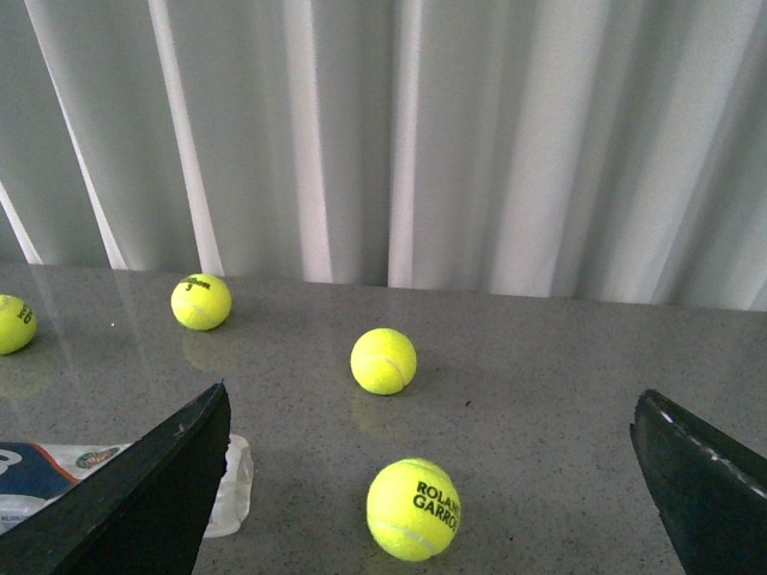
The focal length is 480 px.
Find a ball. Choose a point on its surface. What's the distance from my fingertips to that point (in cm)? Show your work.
Where the fingertips would meet: pixel (421, 400), depth ≈ 10.0 cm
Ball: pixel (414, 503), depth ≈ 31.2 cm
Ahead = object depth - fingertip depth = 31.2 - 10.0 = 21.2 cm
Right of the fingertips ≈ 1.2 cm
Down from the fingertips ≈ 11.5 cm
Total distance = sqrt(ahead^2 + right^2 + down^2) = sqrt(21.2^2 + 1.2^2 + 11.5^2) = 24.1 cm
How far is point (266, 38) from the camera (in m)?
0.562
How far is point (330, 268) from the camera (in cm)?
68.7
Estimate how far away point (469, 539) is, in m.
0.362
